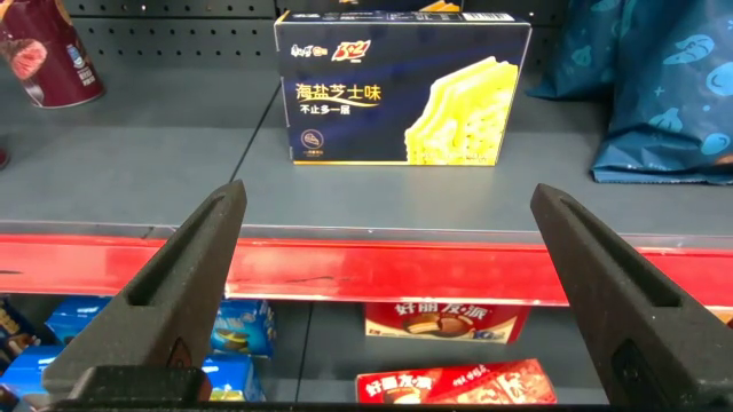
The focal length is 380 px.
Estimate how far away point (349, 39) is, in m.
0.248
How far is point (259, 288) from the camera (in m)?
0.256
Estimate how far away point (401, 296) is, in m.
0.252
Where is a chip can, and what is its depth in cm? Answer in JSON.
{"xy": [52, 57], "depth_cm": 36.1}
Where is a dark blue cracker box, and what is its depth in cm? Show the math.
Position in the image: (401, 89)
Edge pixels: (282, 86), (517, 86)
Span in the image = 517 - 282 = 235 px
True span ≈ 16.6 cm
Distance = focal length × true span / span in the image = 380 × 16.6 / 235 = 26.8 cm
